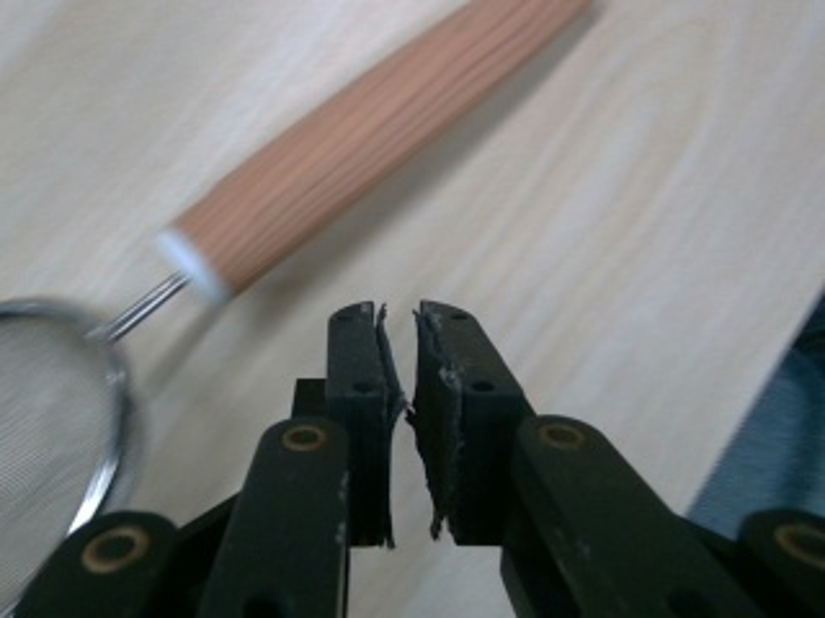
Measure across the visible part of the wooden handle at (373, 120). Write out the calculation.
Real span ≈ 2.0 cm
Edge pixels: (348, 88), (403, 159)
Span in the image = sqrt((403 - 348)^2 + (159 - 88)^2) = 90 px
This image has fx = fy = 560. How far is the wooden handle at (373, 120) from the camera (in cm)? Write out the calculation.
Depth = focal length * real span / span in the image = 560 * 2.0 / 90 = 12.4 cm
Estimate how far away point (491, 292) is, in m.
0.135
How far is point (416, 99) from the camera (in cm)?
12.4
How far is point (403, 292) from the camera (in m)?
0.133
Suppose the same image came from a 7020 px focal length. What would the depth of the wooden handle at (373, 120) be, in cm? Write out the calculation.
Depth = focal length * real span / span in the image = 7020 * 2.0 / 90 = 156.0 cm
